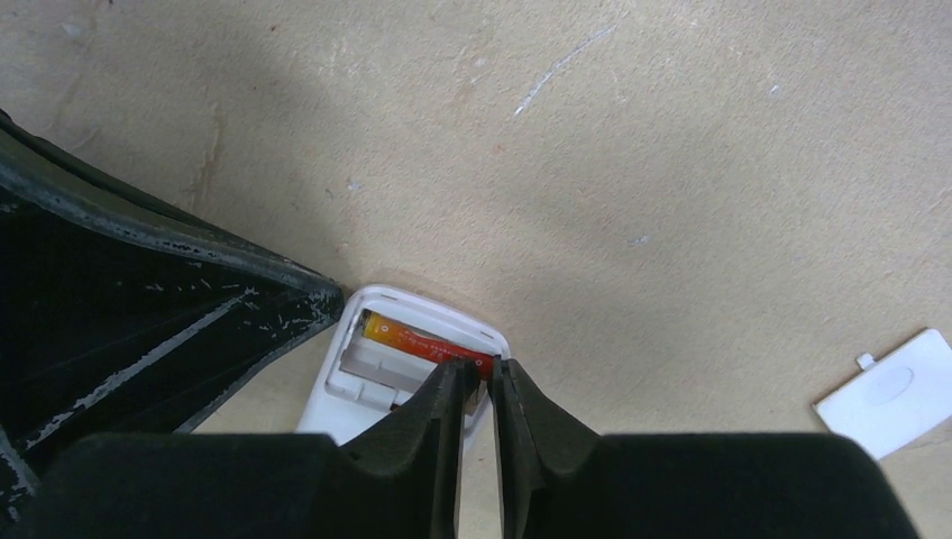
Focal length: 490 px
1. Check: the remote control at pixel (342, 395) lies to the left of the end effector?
yes
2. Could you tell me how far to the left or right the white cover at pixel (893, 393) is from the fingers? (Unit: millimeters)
right 148 mm
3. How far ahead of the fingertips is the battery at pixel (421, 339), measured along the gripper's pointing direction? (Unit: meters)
0.006 m
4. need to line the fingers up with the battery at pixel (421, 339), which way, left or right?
left
